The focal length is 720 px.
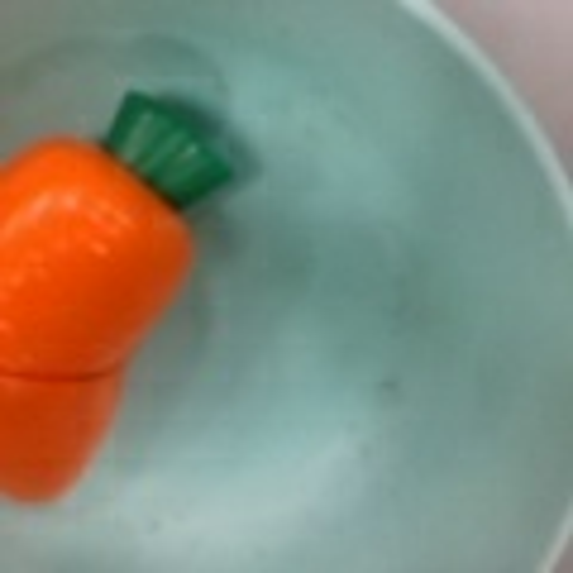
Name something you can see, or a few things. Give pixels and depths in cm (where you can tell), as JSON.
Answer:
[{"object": "pale teal bowl", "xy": [393, 360], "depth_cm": 14.7}, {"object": "orange toy carrot", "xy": [83, 288]}]

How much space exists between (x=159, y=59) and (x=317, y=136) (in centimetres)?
3.1

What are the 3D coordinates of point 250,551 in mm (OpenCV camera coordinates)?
(-12, 49, 148)

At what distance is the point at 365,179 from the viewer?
13.7 centimetres

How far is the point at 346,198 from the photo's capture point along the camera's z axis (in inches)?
5.48

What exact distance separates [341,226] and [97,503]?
74 mm

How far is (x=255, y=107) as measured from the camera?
13.2 cm

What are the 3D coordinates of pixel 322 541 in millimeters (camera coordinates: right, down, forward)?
(3, 47, 147)

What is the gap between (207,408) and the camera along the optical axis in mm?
149

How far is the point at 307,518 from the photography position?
149 mm

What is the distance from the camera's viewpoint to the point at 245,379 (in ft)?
0.49

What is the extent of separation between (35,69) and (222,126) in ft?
0.11

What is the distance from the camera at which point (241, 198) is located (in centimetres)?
13.9

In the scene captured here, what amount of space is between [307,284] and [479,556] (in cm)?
6.0

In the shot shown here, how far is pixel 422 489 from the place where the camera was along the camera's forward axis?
0.465ft
